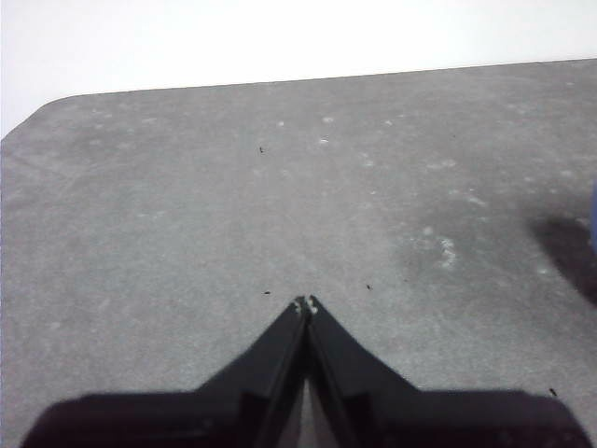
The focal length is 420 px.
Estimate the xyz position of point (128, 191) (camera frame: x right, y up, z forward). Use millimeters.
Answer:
(-186, 34, 445)

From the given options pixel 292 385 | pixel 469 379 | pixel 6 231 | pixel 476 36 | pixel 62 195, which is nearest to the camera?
pixel 292 385

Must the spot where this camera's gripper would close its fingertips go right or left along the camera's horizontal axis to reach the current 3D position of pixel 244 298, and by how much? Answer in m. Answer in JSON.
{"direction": "left", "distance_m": 0.044}

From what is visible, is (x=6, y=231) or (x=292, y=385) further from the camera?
(x=6, y=231)

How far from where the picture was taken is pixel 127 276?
33.2 cm

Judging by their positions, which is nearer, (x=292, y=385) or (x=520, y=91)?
(x=292, y=385)

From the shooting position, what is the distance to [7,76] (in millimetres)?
713

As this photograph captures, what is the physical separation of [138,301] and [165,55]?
54.9 centimetres

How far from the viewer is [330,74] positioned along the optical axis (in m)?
0.77

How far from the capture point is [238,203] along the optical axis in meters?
0.42

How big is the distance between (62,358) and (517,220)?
36.4 centimetres

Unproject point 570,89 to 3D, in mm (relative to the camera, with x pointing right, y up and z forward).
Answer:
(408, 209, 656)

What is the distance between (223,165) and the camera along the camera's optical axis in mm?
487

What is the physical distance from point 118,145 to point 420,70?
538mm

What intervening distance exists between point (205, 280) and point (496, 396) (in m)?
0.29

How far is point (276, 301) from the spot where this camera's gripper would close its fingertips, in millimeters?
173

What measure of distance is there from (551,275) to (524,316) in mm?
54

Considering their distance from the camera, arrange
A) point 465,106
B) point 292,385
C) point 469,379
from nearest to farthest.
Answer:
point 292,385, point 469,379, point 465,106

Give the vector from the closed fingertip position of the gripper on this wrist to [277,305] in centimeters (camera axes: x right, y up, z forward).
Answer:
(-2.0, -3.0, 16.6)

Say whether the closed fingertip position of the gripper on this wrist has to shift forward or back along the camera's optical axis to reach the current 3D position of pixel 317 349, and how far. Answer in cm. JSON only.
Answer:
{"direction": "back", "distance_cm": 3.7}

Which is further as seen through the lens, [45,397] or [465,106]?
[465,106]

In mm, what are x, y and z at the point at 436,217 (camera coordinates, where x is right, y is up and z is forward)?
(117, 7, 381)

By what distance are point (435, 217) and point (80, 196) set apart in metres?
0.35

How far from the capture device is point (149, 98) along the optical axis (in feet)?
2.32

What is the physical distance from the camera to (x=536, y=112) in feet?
1.90

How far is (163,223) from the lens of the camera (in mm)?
391

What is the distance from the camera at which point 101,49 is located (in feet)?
2.32
